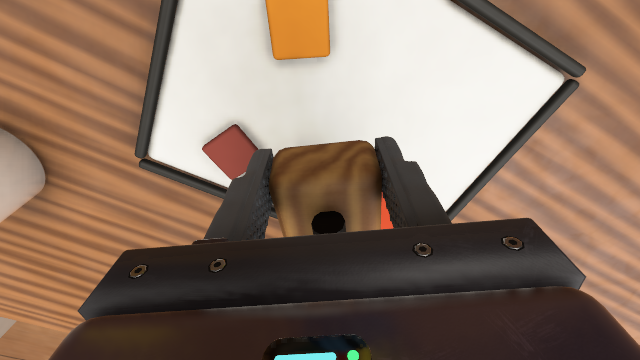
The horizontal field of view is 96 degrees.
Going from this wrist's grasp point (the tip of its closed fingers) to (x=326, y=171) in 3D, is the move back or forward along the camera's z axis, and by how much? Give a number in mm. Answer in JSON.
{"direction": "back", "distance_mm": 29}

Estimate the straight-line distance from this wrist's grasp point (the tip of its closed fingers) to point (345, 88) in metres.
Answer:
0.07

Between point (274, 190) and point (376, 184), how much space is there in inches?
1.86

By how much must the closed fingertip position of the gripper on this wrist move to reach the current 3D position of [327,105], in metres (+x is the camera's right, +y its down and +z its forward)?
(0.003, -0.043, 0.052)

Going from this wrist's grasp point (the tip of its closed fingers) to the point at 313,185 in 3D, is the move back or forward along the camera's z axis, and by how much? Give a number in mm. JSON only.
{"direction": "back", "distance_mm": 30}

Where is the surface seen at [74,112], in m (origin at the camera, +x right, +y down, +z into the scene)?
(-0.195, -0.054, 0.232)

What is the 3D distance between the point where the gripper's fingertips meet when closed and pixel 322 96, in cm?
6.9

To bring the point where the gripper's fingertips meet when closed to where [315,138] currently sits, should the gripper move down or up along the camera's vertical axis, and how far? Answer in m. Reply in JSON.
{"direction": "up", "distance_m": 0.021}

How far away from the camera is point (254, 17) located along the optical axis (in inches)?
7.31

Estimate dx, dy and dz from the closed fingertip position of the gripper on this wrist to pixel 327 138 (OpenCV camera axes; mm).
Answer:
(3, -21, 66)

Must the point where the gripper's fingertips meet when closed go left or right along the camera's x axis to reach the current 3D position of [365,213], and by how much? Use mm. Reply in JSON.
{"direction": "right", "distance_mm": 20}

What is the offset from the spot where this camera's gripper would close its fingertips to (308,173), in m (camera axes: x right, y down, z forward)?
(-0.008, 0.009, -0.029)

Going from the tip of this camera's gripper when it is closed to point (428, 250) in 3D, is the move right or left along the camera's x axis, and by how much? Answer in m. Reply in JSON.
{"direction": "right", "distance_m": 0.023}

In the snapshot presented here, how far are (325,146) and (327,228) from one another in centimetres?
4.2

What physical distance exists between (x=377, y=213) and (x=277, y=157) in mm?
58

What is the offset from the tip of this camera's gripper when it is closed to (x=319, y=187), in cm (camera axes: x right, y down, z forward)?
(-0.3, 1.5, -3.0)

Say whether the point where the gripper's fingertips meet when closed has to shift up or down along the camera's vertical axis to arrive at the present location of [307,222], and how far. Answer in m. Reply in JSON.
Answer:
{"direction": "down", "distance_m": 0.033}

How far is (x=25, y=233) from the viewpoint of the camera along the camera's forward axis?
0.30 metres

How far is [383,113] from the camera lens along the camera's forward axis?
218 millimetres

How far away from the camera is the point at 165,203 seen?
279 mm
